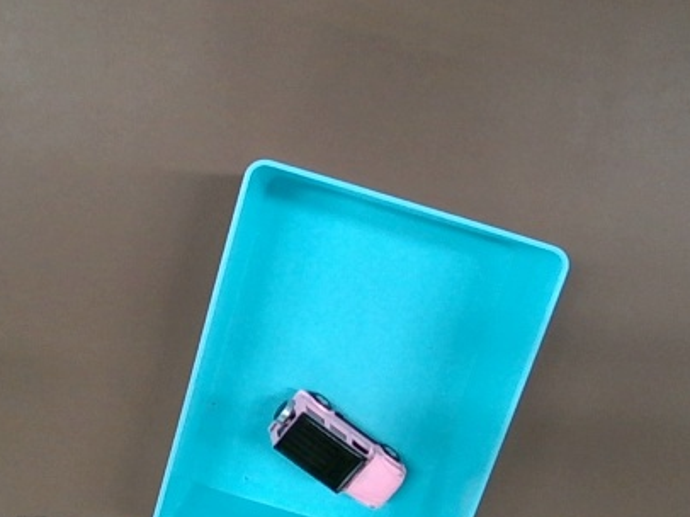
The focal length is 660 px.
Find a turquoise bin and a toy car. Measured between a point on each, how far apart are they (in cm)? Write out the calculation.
Turquoise bin: pixel (391, 305), depth ≈ 57.0 cm
Toy car: pixel (311, 432), depth ≈ 54.6 cm
Gap in the image plane ≈ 12.6 cm
Depth gap = 57.0 - 54.6 = 2.4 cm
Total distance = √(gap in the image plane² + depth gap²) = √(12.6² + 2.4²) = 12.8 cm
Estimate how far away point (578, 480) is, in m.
0.596
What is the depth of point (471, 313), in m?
0.564
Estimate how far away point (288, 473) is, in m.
0.606
